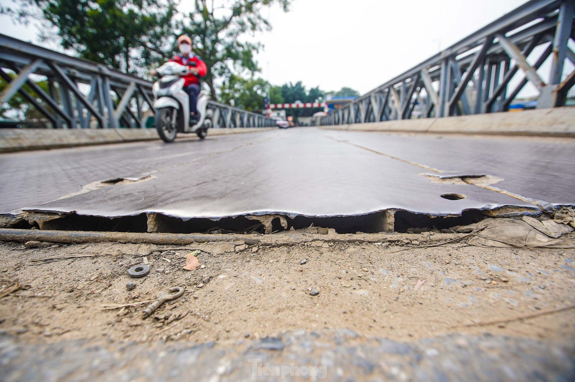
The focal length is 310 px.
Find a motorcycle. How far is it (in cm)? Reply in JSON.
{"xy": [177, 104], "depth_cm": 458.4}
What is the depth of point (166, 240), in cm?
147.6
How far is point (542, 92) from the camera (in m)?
3.097
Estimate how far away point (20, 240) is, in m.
1.487
